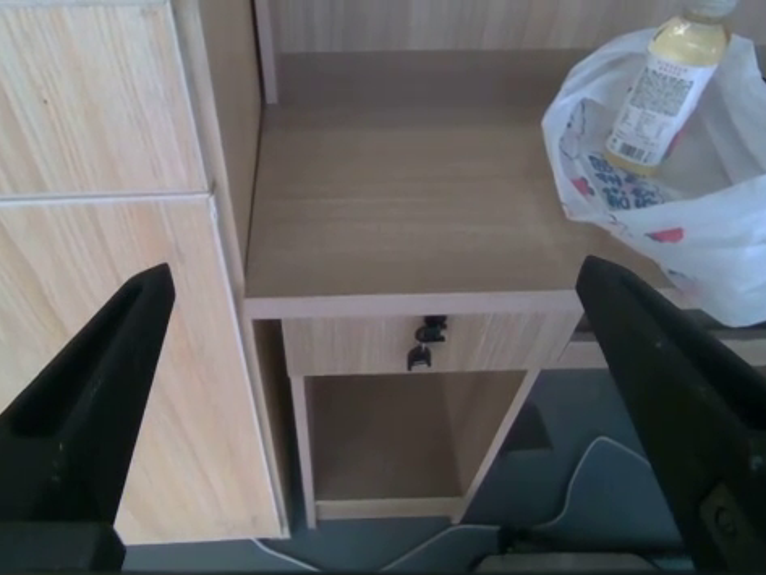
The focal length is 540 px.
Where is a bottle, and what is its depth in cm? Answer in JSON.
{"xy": [692, 38], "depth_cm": 49.6}
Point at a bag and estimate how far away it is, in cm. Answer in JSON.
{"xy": [729, 216], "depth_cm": 42.3}
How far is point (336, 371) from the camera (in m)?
0.606
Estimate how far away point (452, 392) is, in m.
1.012
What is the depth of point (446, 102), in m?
0.687
